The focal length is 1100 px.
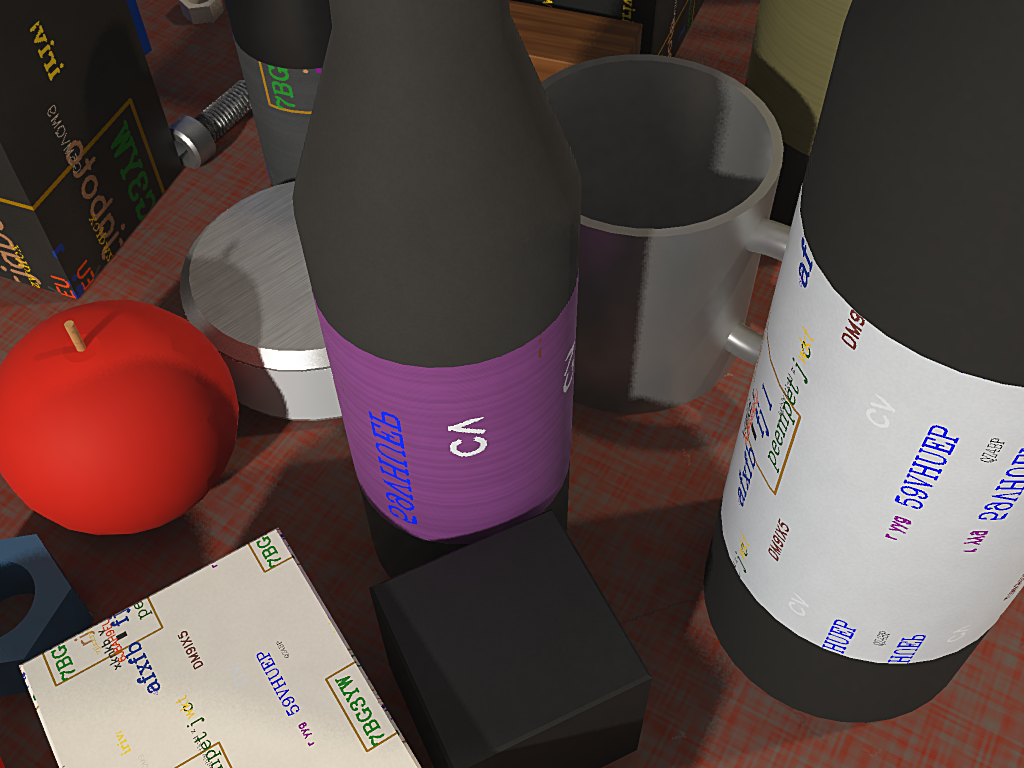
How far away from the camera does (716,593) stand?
30.6cm

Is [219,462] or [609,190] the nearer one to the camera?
[219,462]

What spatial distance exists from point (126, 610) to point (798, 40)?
262mm

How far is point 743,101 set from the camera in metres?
0.34

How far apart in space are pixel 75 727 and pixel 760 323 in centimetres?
25.2

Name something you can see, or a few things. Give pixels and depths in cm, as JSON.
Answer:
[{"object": "bolt", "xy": [209, 126], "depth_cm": 43.5}]

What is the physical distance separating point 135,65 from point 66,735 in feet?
0.81

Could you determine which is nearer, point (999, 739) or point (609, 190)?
point (999, 739)

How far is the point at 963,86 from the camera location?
0.507ft

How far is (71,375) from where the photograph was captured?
0.30m

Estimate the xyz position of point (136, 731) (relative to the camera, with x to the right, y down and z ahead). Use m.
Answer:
(-0.081, 0.075, 0.238)

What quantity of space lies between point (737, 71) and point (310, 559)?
0.28 meters

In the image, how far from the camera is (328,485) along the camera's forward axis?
348mm

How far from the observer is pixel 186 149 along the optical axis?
0.44 meters

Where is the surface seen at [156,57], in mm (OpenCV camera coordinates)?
(-156, -143, 483)

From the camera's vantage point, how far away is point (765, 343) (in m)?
0.24

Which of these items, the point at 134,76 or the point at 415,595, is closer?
the point at 415,595

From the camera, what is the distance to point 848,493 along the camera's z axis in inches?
8.74
